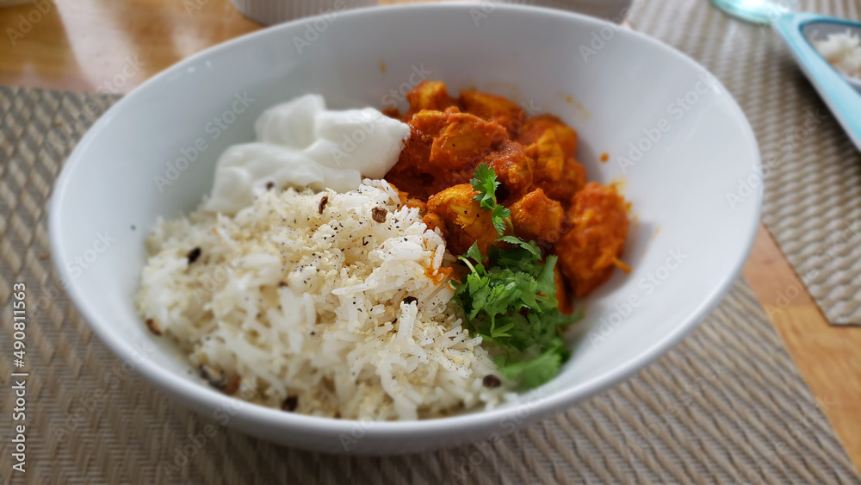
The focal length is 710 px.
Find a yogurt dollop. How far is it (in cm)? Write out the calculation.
Pixel: (306, 152)
Opposite edges: (215, 176), (408, 126)
Span in pixels = √((408 − 215)² + (176 − 126)²) = 199 px
Real span ≈ 6.3 cm
Depth = focal length × real span / span in pixels = 710 × 6.3 / 199 = 22.5 cm
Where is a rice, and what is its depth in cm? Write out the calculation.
Pixel: (319, 307)
Opposite edges: (148, 252), (512, 384)
Span in pixels = √((512 − 148)² + (384 − 252)²) = 387 px
Real span ≈ 10.7 cm
Depth = focal length × real span / span in pixels = 710 × 10.7 / 387 = 19.6 cm
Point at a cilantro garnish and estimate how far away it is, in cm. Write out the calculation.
Pixel: (512, 296)
Opposite edges: (476, 169), (540, 384)
Span in pixels = √((540 − 476)² + (384 − 169)²) = 224 px
Real span ≈ 6.3 cm
Depth = focal length × real span / span in pixels = 710 × 6.3 / 224 = 20.0 cm
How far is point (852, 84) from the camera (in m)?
0.299
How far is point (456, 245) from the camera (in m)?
0.213
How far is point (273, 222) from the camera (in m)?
0.211
